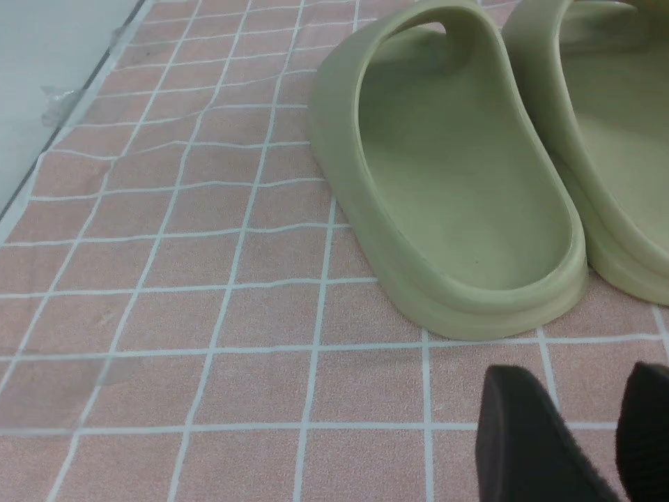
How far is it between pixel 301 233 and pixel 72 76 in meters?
0.297

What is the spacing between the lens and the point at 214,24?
1.766 feet

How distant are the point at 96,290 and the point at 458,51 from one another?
231 millimetres

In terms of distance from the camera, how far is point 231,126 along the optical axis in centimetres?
41.7

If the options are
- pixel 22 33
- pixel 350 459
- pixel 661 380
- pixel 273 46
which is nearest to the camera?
pixel 661 380

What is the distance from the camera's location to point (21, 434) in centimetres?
26.8

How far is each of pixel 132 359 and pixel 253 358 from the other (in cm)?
5.8

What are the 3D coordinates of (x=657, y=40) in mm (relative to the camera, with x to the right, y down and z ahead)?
(167, -109, 330)

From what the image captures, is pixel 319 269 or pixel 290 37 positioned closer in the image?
pixel 319 269

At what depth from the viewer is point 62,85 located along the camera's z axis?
19.88 inches

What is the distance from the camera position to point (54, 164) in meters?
0.417

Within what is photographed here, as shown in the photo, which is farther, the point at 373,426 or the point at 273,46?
the point at 273,46

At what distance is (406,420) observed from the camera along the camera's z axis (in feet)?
0.804

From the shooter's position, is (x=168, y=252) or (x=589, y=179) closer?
(x=589, y=179)

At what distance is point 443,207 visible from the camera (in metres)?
0.310

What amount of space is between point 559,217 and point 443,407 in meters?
0.096

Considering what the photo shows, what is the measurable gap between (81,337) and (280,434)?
0.118 m

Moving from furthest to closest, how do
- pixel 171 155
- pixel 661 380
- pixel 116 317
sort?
pixel 171 155
pixel 116 317
pixel 661 380

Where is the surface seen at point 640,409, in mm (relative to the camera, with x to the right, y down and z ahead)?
(51, 27, 106)

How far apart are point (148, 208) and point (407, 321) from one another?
0.176m

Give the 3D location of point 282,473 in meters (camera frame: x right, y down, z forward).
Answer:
(-0.020, 0.084, 0.237)

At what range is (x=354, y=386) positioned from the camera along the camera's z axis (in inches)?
10.20

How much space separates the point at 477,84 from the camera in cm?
33.3
